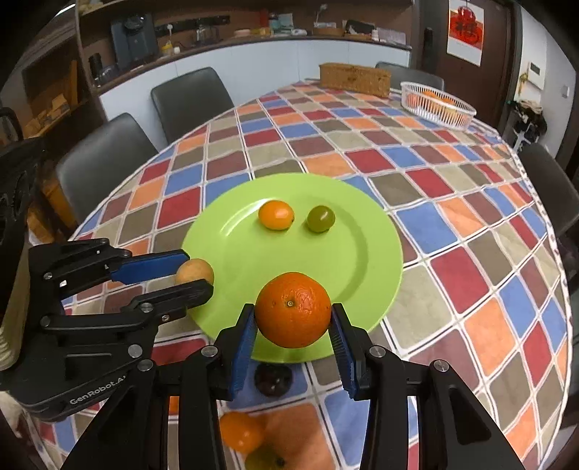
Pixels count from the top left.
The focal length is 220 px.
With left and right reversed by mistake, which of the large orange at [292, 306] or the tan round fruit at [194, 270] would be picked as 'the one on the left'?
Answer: the large orange
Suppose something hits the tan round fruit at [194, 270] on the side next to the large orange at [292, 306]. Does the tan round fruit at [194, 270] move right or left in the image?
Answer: left
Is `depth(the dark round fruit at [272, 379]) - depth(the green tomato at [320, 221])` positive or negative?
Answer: negative
